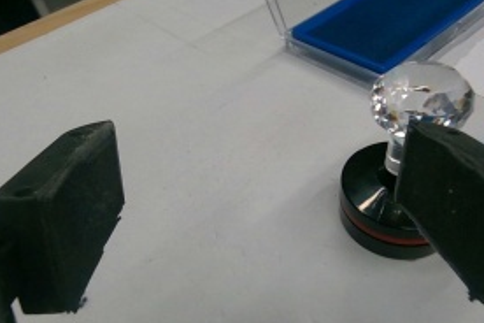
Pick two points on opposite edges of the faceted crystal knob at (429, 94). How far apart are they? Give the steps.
Actual span ≈ 3.0 cm
Edge pixels: (384, 128), (458, 73)
Apparent span = sqrt((458 - 384)^2 + (128 - 73)^2) = 92 px
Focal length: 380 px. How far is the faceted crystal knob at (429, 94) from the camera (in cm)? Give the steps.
Depth = focal length * actual span / apparent span = 380 * 3.0 / 92 = 12.4 cm
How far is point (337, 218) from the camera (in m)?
0.185
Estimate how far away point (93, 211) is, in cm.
8.8
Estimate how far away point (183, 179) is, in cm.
21.6
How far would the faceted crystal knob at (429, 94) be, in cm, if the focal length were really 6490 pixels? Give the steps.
Depth = focal length * actual span / apparent span = 6490 * 3.0 / 92 = 211.6 cm
